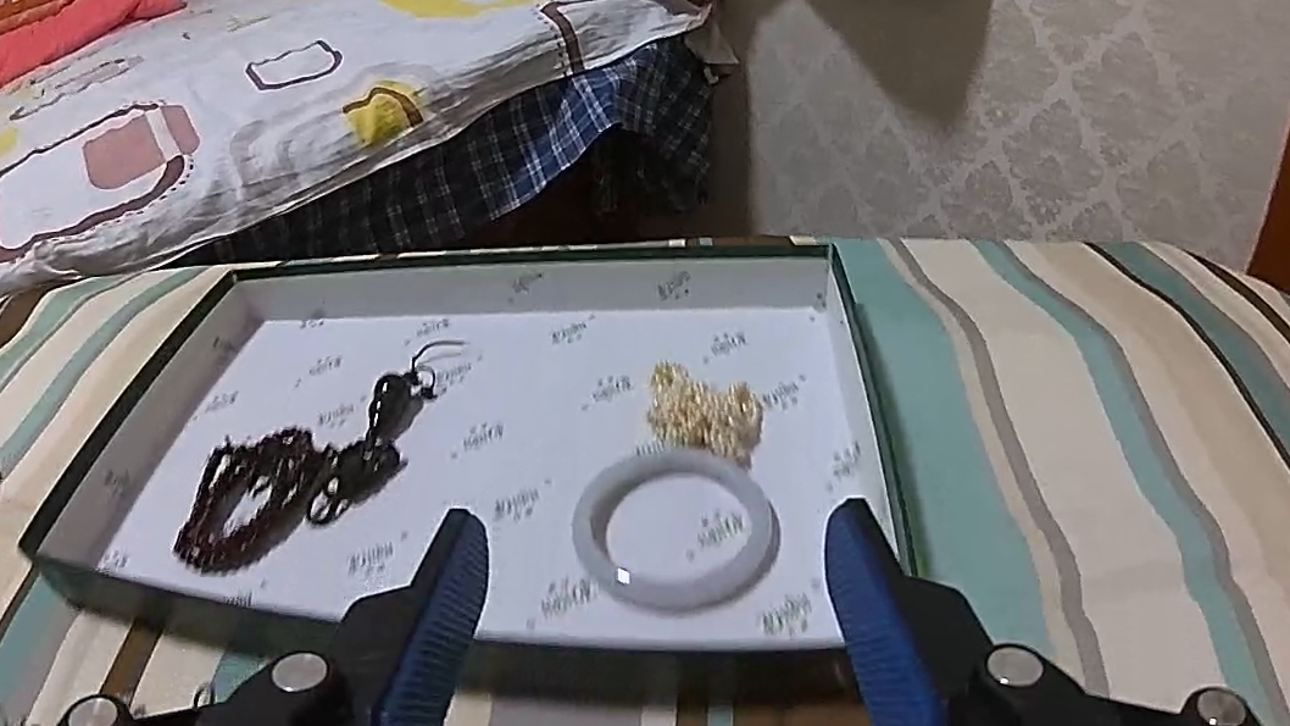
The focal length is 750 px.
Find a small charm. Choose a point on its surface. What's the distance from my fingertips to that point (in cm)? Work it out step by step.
Where the fingertips would meet: pixel (655, 544), depth ≈ 12.9 cm
Small charm: pixel (685, 415), depth ≈ 28.6 cm
Ahead = object depth - fingertip depth = 28.6 - 12.9 = 15.7 cm
Right of the fingertips ≈ 1.3 cm
Down from the fingertips ≈ -0.7 cm
Total distance = √(ahead² + right² + down²) = √(15.7² + 1.3² + (-0.7)²) = 15.8 cm
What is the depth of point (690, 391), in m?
0.297
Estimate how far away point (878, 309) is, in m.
0.366
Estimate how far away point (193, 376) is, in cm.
33.6
